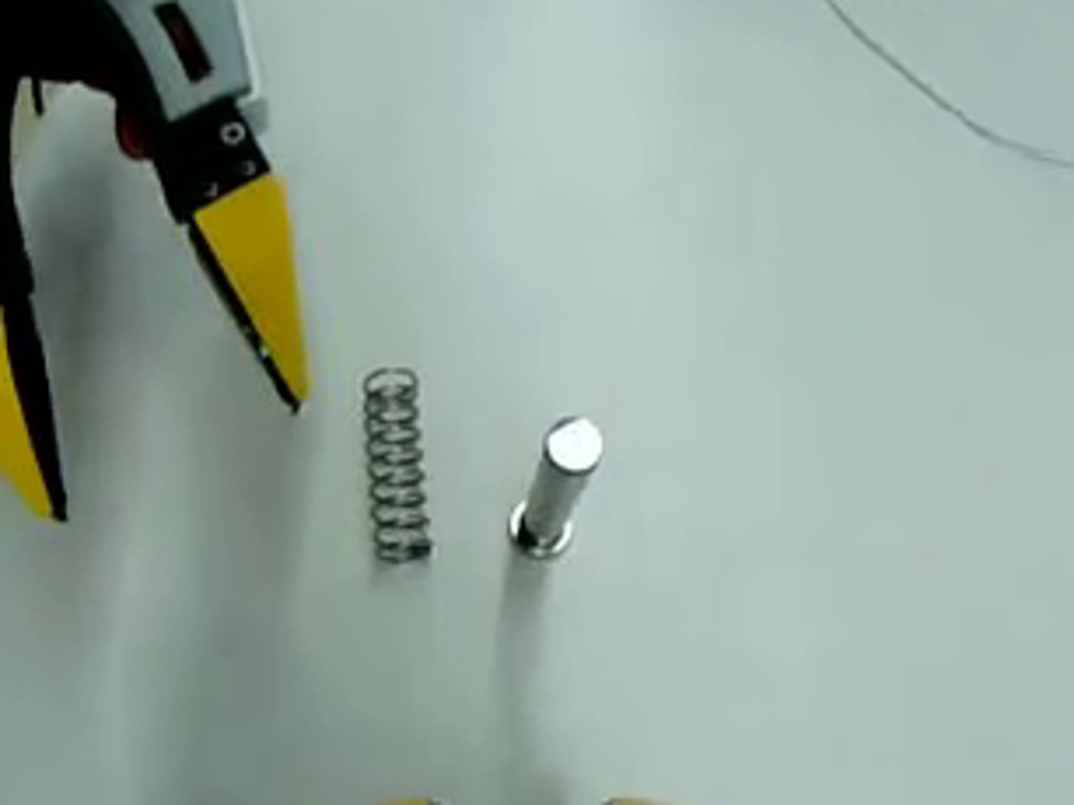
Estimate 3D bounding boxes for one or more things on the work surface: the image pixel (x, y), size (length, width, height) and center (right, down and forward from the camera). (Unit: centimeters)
- silver metal pin: [571, 453]; [1.2, 1.2, 5.8]; [0.3, 2.3, 17.2] cm

